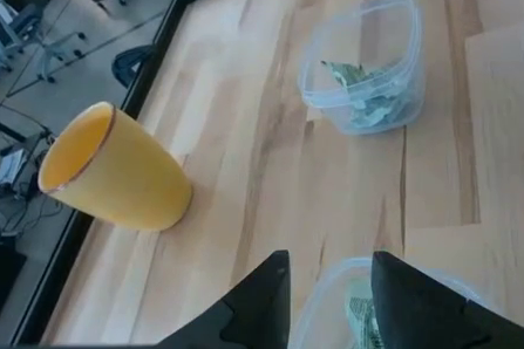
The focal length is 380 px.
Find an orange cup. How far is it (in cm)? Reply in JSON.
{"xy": [110, 172], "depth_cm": 28.2}
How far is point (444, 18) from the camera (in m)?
0.30
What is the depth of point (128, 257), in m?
0.37
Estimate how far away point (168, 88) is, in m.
0.49
